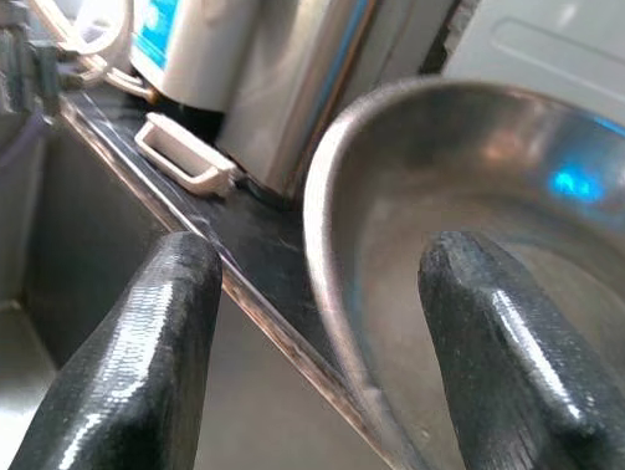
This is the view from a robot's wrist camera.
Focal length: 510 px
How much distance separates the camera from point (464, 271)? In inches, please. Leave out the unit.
3.3

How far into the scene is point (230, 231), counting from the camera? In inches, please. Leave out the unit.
12.0

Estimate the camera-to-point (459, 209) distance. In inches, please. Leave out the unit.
7.3

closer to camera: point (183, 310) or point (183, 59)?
point (183, 310)

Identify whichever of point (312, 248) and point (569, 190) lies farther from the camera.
point (569, 190)

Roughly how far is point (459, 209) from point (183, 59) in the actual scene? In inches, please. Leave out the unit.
10.6

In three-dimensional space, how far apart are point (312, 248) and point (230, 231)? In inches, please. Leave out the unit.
8.1

